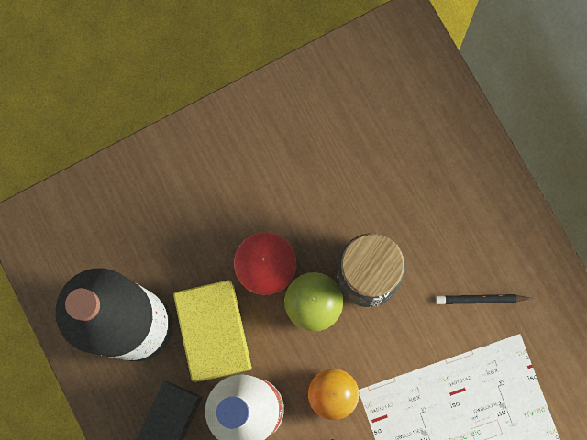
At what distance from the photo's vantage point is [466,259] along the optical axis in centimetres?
132.7

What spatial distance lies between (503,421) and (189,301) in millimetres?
407

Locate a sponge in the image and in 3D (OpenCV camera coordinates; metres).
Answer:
(212,331), at (-0.097, 0.134, 1.283)

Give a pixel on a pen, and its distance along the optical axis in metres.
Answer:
(480, 299), 1.308 metres

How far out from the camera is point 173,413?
4.113ft

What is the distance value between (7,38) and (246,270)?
3.285 feet

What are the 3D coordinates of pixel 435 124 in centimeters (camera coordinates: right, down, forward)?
(18.0, -12.1, 135.6)

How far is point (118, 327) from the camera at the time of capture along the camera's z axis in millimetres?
1069

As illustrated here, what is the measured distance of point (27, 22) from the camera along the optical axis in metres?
2.046

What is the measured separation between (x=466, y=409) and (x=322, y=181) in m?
0.332

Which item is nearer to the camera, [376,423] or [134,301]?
[134,301]

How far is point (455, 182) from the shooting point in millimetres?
1343

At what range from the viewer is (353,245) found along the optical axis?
1208 millimetres

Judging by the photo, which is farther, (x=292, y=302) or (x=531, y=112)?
(x=531, y=112)

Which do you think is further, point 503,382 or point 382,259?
point 503,382

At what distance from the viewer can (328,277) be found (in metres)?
1.285

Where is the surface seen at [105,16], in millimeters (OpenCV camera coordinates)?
(-360, -388, 2044)

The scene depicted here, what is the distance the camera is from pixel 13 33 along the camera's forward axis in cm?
204.3

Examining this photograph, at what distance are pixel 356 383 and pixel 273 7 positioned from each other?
3.206 feet
